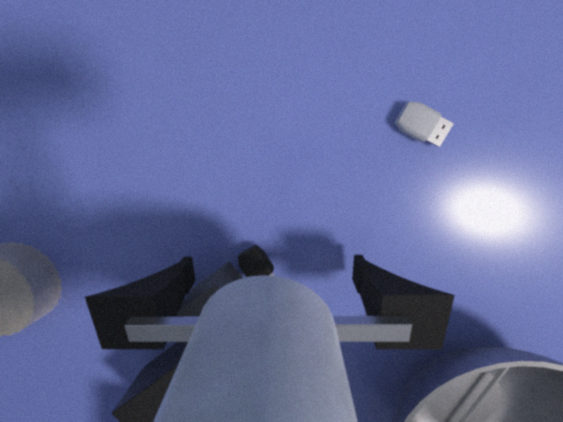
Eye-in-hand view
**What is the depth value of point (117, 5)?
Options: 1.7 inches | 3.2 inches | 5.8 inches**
5.8 inches

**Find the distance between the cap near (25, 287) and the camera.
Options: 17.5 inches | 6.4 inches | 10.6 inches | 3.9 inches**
6.4 inches

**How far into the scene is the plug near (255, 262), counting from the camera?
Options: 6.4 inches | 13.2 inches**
6.4 inches

